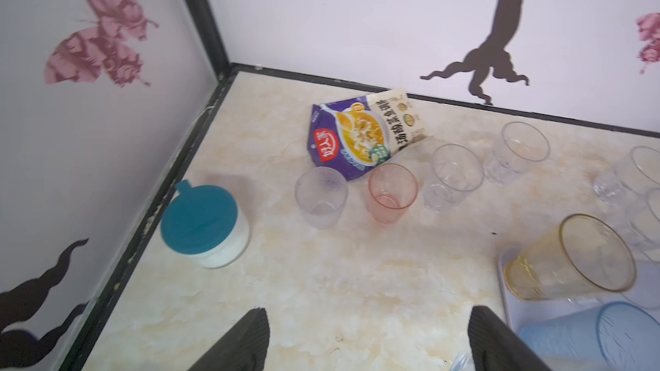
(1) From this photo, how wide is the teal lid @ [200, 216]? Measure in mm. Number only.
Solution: 83
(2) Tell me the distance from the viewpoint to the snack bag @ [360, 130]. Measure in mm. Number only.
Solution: 507
